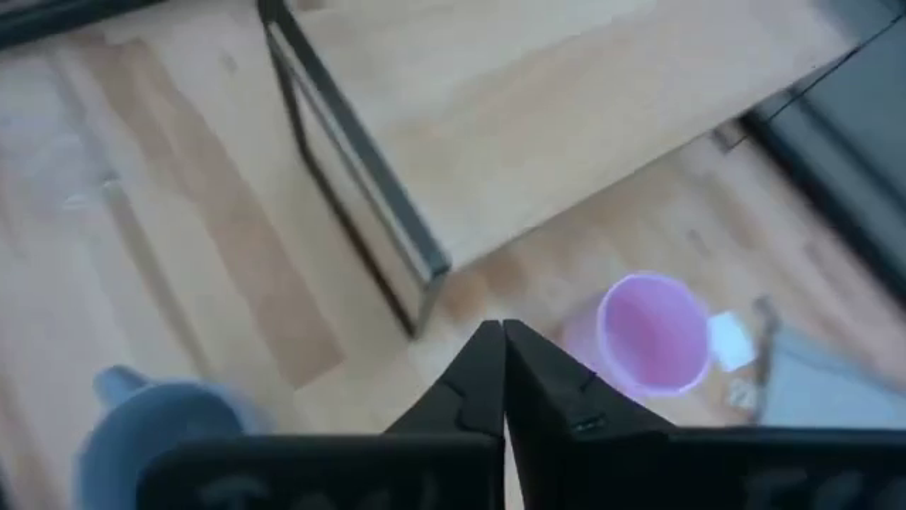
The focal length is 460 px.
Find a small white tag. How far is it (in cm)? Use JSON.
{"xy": [731, 340], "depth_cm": 42.2}
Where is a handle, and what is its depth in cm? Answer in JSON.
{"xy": [111, 384], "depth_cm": 32.5}
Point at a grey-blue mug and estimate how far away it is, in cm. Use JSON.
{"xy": [164, 412], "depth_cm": 27.2}
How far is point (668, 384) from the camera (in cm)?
31.7
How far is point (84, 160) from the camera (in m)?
0.39
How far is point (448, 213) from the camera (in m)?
0.26
